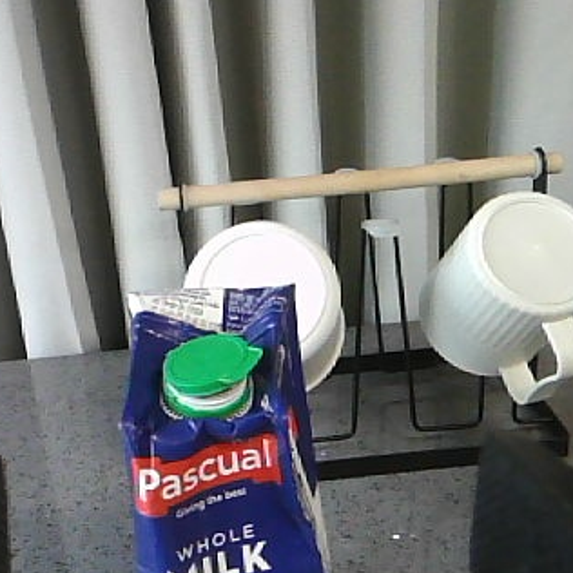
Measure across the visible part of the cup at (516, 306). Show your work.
True size ≈ 11.4 cm
Edges: (478, 375), (572, 209)
Apparent size = √((572 − 478)² + (375 − 209)²) = 191 px
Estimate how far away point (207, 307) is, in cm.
32.8
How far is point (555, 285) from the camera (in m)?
0.469
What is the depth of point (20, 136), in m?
0.647
